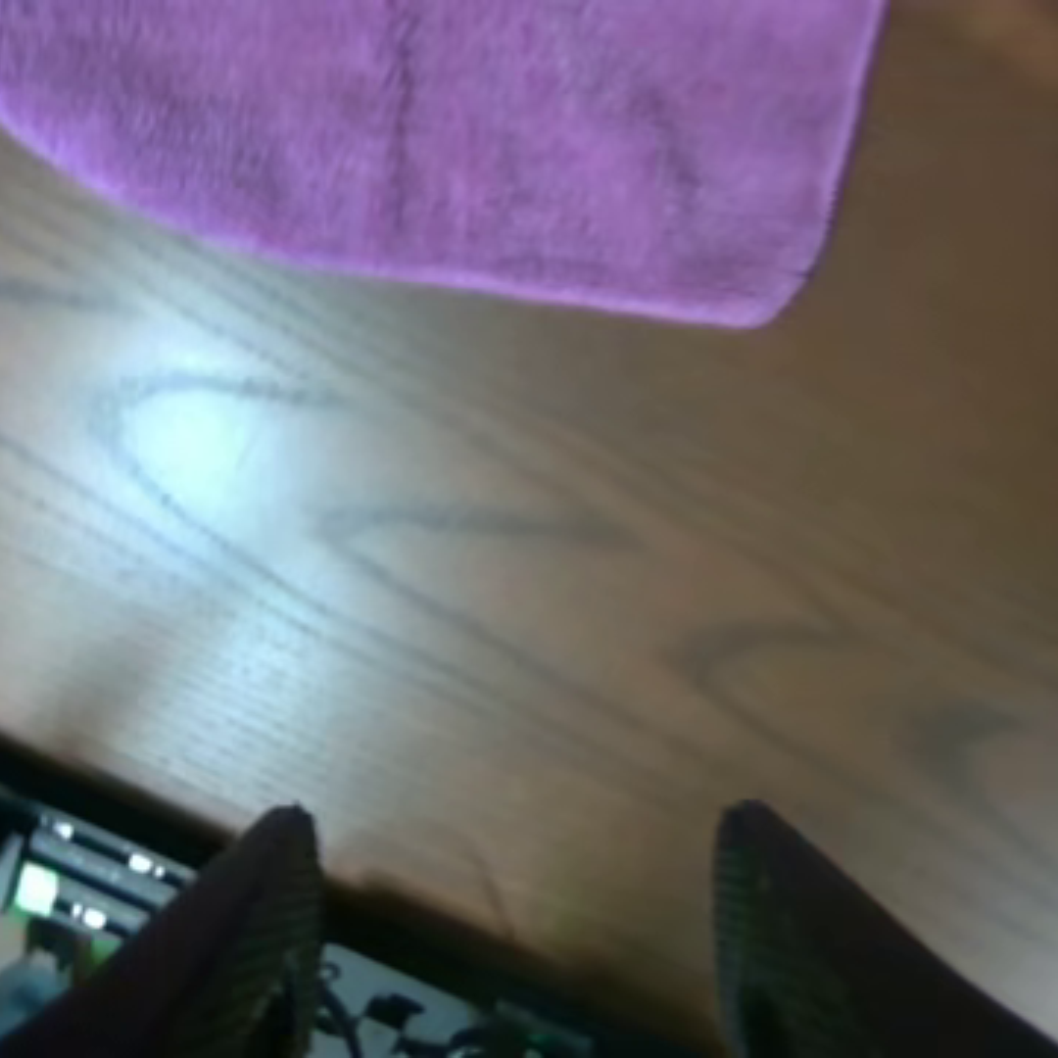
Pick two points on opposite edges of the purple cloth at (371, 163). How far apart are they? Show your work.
Real size ≈ 25.0 cm
Endpoints: (54, 163), (844, 163)
Size in pixels = 844 - 54 = 790 px
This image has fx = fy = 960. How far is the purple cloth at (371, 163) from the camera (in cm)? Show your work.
Distance from the camera = focal length * real size / size in pixels = 960 * 25.0 / 790 = 30.4 cm
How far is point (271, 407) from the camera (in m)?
0.339
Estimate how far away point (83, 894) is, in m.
0.408
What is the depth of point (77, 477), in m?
0.359
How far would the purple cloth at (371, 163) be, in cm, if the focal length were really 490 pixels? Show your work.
Distance from the camera = focal length * real size / size in pixels = 490 * 25.0 / 790 = 15.5 cm
